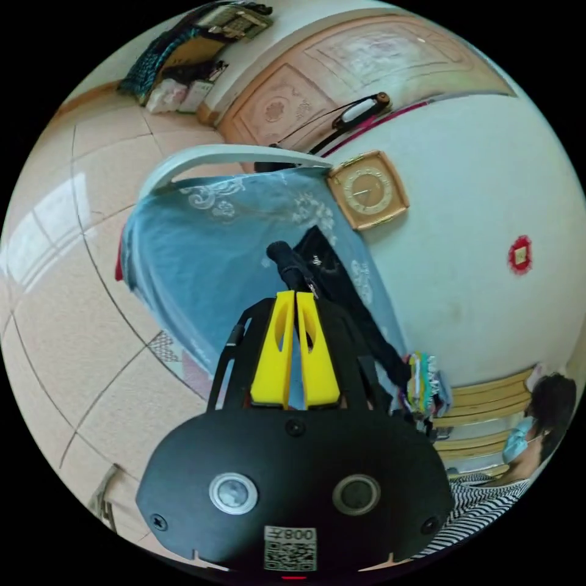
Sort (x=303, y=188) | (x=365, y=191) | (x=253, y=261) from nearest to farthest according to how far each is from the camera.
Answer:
1. (x=253, y=261)
2. (x=303, y=188)
3. (x=365, y=191)

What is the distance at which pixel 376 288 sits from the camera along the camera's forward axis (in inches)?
51.06

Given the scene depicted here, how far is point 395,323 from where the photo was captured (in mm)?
1566

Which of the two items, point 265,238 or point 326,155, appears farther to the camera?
point 326,155

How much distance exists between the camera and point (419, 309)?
1444 millimetres

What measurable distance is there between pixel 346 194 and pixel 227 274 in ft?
3.900

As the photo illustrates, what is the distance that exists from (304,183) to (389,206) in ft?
2.401

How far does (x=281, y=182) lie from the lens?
0.630 metres

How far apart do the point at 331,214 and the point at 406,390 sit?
1.634 meters

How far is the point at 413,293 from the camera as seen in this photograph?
55.06 inches

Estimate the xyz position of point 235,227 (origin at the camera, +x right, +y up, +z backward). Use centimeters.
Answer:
(-15.8, 18.1, -40.7)

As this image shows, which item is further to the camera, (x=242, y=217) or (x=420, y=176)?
(x=420, y=176)

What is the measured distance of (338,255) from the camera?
91.3 cm

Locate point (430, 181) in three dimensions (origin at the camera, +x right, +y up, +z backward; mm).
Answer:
(1018, 883, -873)

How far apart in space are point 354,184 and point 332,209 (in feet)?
1.095

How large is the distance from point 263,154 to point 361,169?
1.042m

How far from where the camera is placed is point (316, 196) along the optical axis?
88.7 cm

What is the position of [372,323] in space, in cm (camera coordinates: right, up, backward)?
(49.7, -16.6, -104.3)

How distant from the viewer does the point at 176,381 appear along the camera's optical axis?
75.2cm

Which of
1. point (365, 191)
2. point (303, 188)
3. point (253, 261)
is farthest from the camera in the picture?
point (365, 191)

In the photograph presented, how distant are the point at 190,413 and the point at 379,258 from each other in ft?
5.974

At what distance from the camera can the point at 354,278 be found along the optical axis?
102.1 cm

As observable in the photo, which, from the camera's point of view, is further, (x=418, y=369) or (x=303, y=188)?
(x=418, y=369)
